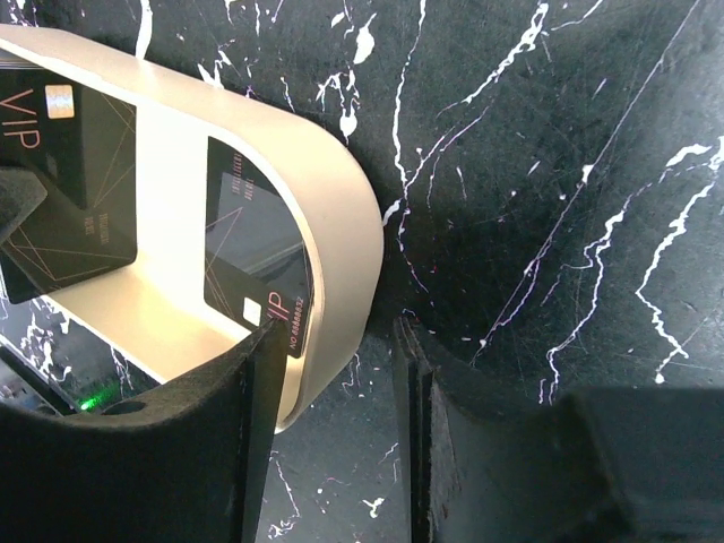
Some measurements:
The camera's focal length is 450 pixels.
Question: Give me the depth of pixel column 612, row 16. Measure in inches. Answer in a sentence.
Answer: The depth of pixel column 612, row 16 is 3.8 in.

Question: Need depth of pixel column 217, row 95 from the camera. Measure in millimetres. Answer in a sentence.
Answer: The z-distance from the camera to pixel column 217, row 95 is 135 mm.

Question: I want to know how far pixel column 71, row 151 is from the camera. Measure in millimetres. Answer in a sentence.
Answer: Pixel column 71, row 151 lies at roughly 160 mm from the camera.

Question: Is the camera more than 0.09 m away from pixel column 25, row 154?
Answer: yes

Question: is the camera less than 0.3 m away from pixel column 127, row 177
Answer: yes

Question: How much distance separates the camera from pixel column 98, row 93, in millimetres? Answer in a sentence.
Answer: The depth of pixel column 98, row 93 is 160 mm.

